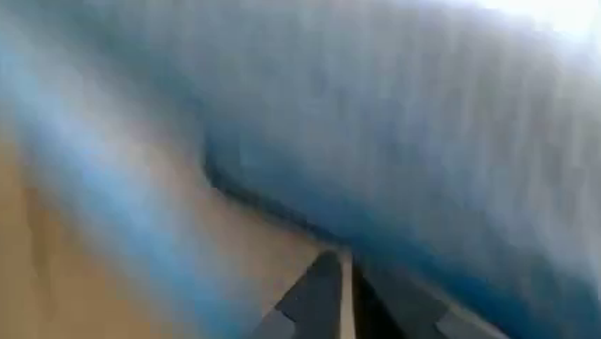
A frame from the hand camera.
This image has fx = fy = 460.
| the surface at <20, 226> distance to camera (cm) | 15 |
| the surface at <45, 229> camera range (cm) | 14 |
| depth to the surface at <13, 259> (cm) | 14 |
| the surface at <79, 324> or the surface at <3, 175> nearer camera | surface at <79, 324> |
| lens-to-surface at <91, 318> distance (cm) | 13 |
